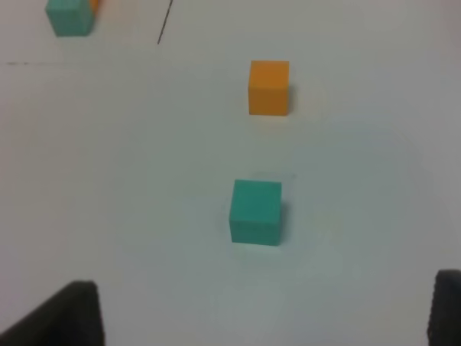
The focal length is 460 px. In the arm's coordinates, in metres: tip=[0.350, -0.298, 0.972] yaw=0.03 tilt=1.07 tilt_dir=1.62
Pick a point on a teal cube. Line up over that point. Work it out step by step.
Teal cube: at (256, 212)
Going straight down, the gripper lands: below the picture
Gap right in the picture ≈ -0.002 m
Gap up in the picture ≈ 0.163 m
Picture right, in the arm's axes = (cos(yaw), sin(yaw)) = (cos(0.03), sin(0.03)) = (1.000, 0.030)
Picture up, in the arm's axes = (-sin(yaw), cos(yaw)) = (-0.030, 1.000)
Move = gap right * picture right + gap up * picture up = -0.002 * (1.000, 0.030) + 0.163 * (-0.030, 1.000) = (-0.007, 0.163) m
New position = tip + move = (0.350, -0.298) + (-0.007, 0.163) = (0.343, -0.135) m
Length of the move = sqrt((-0.007)^2 + 0.163^2) = 0.163 m
Lined up before the move (within 0.02 m)? 0.163 >= 0.02, so no
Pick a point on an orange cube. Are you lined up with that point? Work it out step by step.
Orange cube: at (269, 87)
Going straight down, the gripper lands: below the picture
Gap right in the picture ≈ 0.015 m
Gap up in the picture ≈ 0.309 m
Picture right, in the arm's axes = (cos(yaw), sin(yaw)) = (cos(0.03), sin(0.03)) = (1.000, 0.030)
Picture up, in the arm's axes = (-sin(yaw), cos(yaw)) = (-0.030, 1.000)
Move = gap right * picture right + gap up * picture up = 0.015 * (1.000, 0.030) + 0.309 * (-0.030, 1.000) = (0.006, 0.309) m
New position = tip + move = (0.350, -0.298) + (0.006, 0.309) = (0.356, 0.011) m
Length of the move = sqrt(0.006^2 + 0.309^2) = 0.309 m
Lined up (within 0.02 m)? 0.309 >= 0.02, so no
